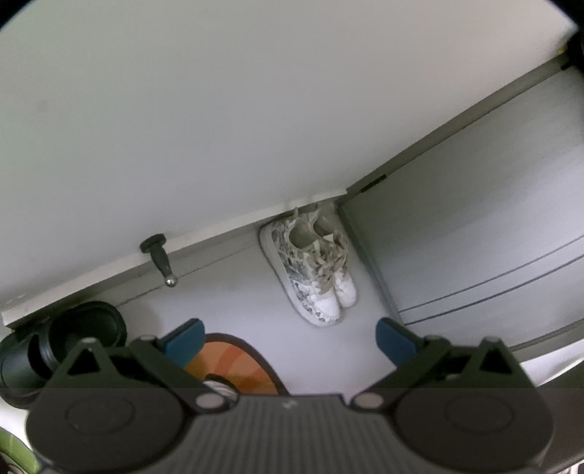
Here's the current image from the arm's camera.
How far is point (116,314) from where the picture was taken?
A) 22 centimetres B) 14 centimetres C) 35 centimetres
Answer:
C
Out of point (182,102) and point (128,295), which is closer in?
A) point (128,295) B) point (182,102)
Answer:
B
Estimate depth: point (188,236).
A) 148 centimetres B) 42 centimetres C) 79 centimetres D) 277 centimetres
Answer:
B
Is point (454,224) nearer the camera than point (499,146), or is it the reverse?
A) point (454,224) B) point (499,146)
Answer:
B
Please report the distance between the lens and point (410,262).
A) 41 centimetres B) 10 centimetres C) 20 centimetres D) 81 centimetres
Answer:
D
